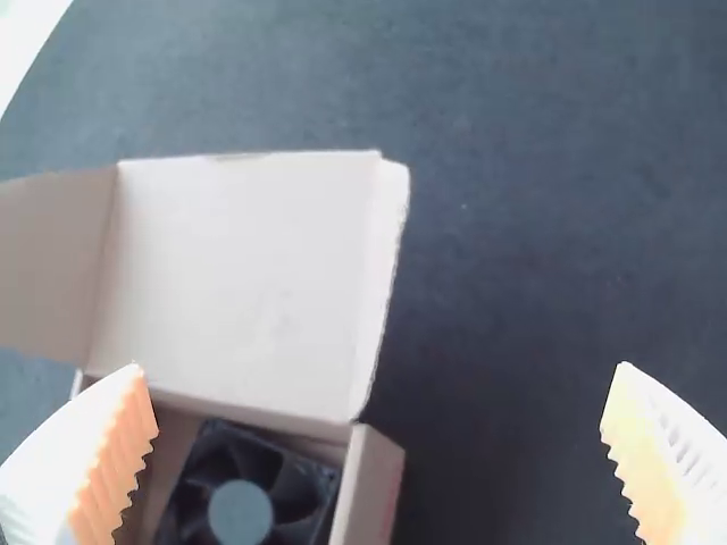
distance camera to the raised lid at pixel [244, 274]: 11.7 inches
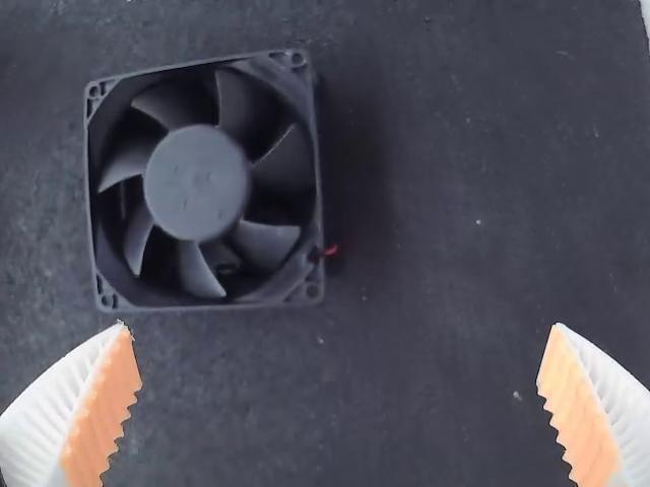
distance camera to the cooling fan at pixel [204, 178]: 7.9 inches
